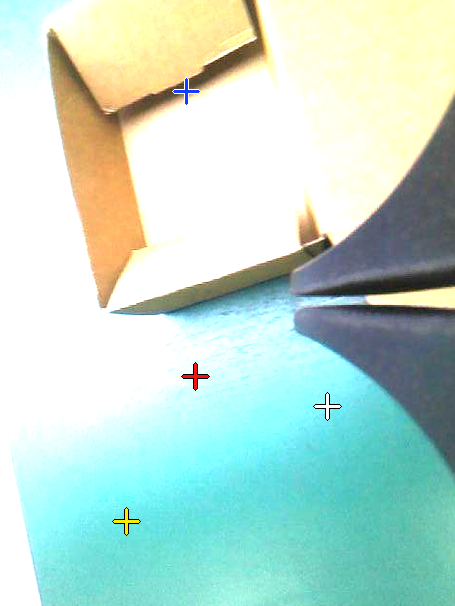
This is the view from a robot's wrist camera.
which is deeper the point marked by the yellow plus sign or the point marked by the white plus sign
the point marked by the yellow plus sign
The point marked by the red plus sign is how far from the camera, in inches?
19 inches
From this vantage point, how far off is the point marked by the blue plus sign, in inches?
20 inches
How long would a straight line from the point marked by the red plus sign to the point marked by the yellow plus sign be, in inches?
7 inches
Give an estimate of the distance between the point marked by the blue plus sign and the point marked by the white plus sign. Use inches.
14 inches
